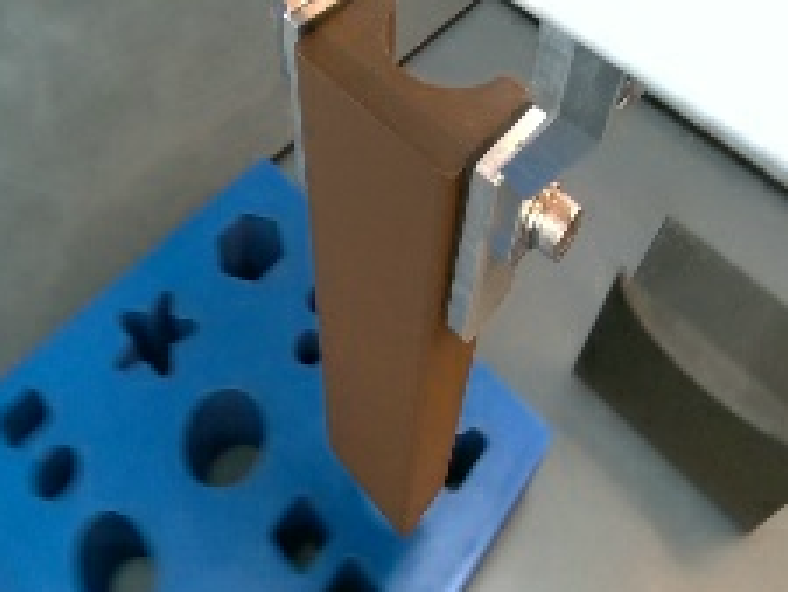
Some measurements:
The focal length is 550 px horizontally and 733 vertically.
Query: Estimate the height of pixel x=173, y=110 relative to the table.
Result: 4.8 cm
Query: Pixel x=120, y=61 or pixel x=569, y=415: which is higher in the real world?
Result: pixel x=120, y=61
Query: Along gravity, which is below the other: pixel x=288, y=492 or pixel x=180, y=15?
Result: pixel x=288, y=492
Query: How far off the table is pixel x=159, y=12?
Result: 8.4 cm
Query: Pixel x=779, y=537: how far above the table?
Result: 0.0 cm
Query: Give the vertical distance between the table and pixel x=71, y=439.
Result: 4.9 cm
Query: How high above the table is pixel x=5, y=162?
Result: 6.8 cm
